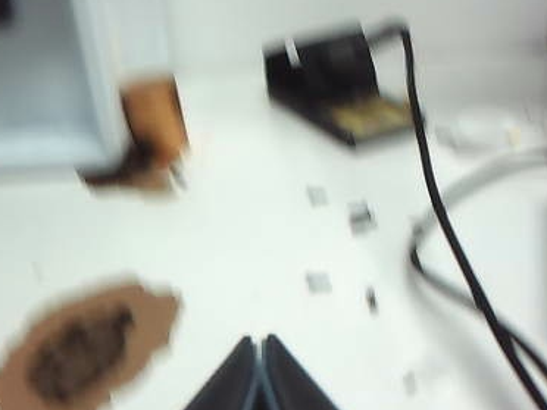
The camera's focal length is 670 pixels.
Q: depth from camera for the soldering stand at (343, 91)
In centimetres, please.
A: That's 61.8 centimetres.
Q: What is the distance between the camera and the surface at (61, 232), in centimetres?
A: 47.6 centimetres.
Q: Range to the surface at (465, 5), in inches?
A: Around 29.3 inches.
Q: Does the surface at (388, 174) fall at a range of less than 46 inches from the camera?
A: yes
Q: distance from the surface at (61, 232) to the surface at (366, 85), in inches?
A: approx 12.3 inches
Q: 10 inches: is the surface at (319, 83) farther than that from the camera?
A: yes
